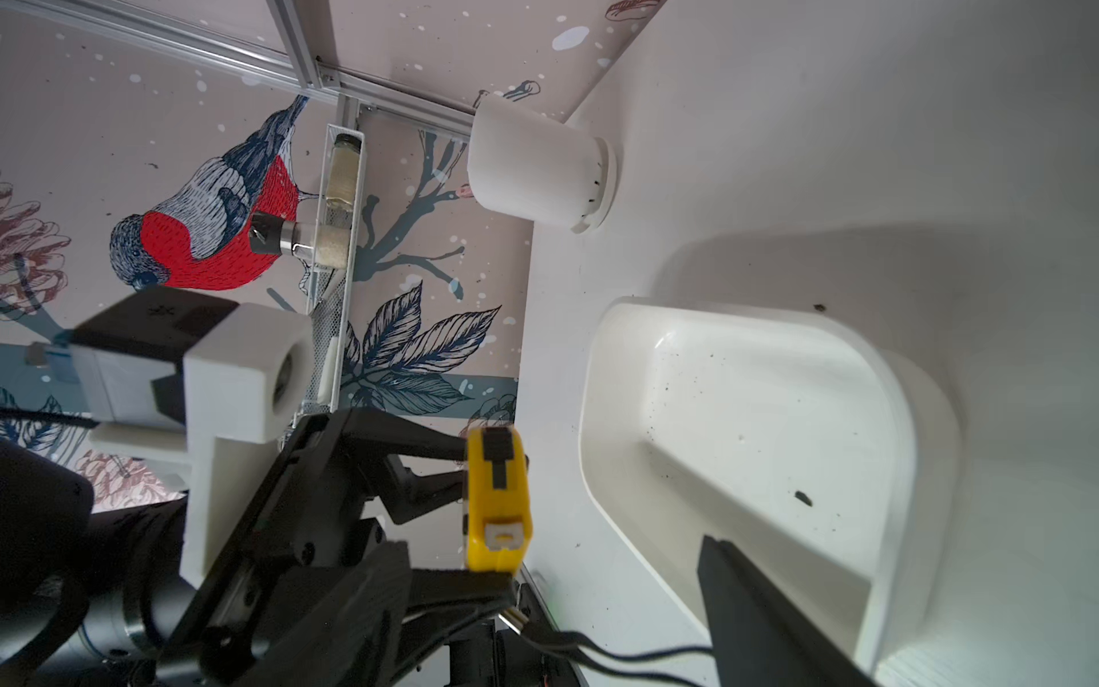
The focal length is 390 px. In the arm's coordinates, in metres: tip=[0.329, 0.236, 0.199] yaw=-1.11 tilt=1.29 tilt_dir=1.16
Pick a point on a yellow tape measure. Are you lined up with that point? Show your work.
Yellow tape measure: pixel (498, 497)
Spot straight below the gripper: (954, 536)
Gap right in the image ≈ -0.045 m
Gap up in the image ≈ 0.013 m
Image right, in the arm's axes = (cos(yaw), sin(yaw)) = (cos(-1.11), sin(-1.11)) = (0.445, -0.896)
Image up, in the arm's axes = (-sin(yaw), cos(yaw)) = (0.896, 0.445)
Move = gap right * image right + gap up * image up = -0.045 * (0.445, -0.896) + 0.013 * (0.896, 0.445) = (-0.008, 0.046) m
Target = tip + move = (0.329, 0.236) + (-0.008, 0.046) = (0.321, 0.282) m
Length of the move = sqrt((-0.008)^2 + 0.046^2) = 0.047 m
Lined up (within 0.02 m)? 0.047 >= 0.02, so no
